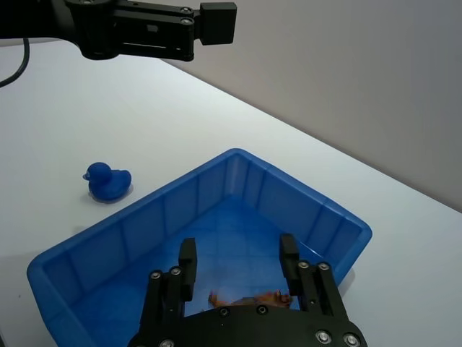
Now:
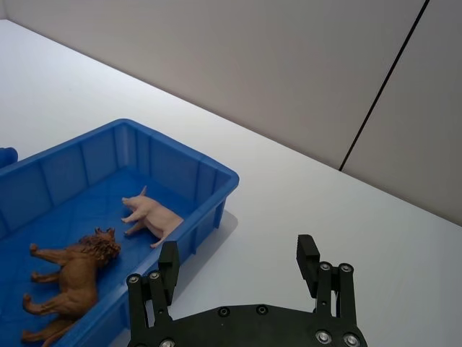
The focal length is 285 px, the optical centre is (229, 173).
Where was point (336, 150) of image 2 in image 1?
out of view
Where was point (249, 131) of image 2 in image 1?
[353, 159]
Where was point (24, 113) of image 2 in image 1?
[130, 129]
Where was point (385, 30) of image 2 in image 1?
out of view
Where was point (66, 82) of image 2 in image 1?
[165, 96]
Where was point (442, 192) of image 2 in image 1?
out of view
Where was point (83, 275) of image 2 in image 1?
hidden
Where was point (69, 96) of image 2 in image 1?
[169, 112]
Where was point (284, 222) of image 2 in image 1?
[409, 280]
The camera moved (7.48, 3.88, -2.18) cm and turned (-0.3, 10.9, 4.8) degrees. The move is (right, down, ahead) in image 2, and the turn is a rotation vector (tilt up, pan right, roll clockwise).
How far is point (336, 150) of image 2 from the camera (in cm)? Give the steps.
In image 1: out of view, so can't triangulate
Depth ≈ 48.1 cm
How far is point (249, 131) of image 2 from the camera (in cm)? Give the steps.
In image 1: (353, 159)
Lens distortion: small
With the camera's turn undone = (353, 159) rotated by (0.3, -10.9, -4.8) degrees = (291, 151)
Disparity in x = 291 - 249 = 42 px
Pixels from centre = 291 - 229 = 62 px
Depth = (focal length × move right - pixels from centre × move ahead) / disparity = (285 × 7.48 - 62 × (-2.18)) / 42 = (2131.8 - (-135.16)) / 42 = 2266.96 / 42 = 54.0 cm
